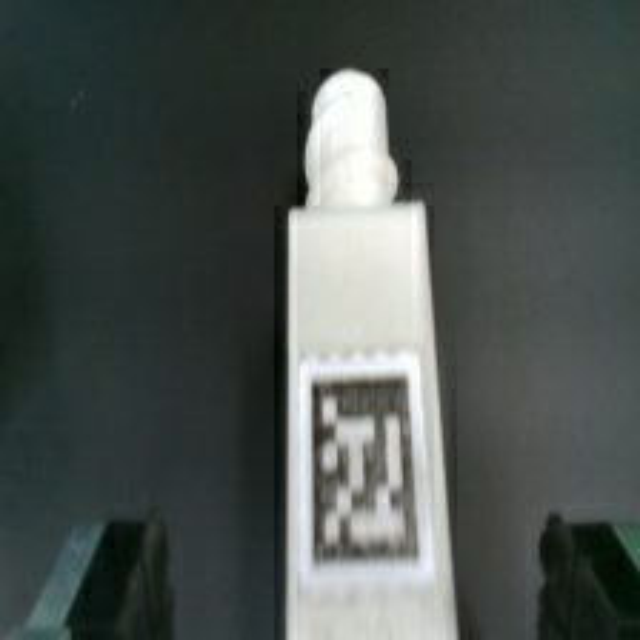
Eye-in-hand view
> Which is closer to the camera if you compare the point at 12,304 and the point at 372,184?
The point at 372,184
> Identify the one closer to the camera: the point at 452,298 or the point at 412,432.
The point at 412,432
> In the actual world, the point at 595,230 is how far from the point at 372,184?
71mm
> How far is the point at 167,230 located from the point at 12,304?
43mm
> Could you estimate how far the point at 595,230 is from the camera?
129mm
> How far away does the point at 330,287 sit from the point where this was shot?
92mm
> distance from camera to the point at 167,230?
130mm
